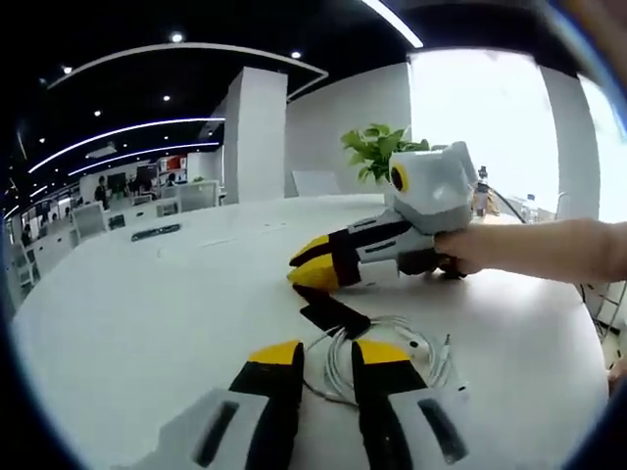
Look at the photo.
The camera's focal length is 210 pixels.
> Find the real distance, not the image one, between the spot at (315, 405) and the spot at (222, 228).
43.7 cm
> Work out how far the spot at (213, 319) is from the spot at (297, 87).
383.5 cm
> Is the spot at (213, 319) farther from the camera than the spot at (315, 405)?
Yes
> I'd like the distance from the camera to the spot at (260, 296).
18.6 cm
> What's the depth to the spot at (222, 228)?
43.5 cm
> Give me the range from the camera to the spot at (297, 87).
274.2 cm
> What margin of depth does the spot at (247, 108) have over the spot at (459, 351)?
199.1 cm
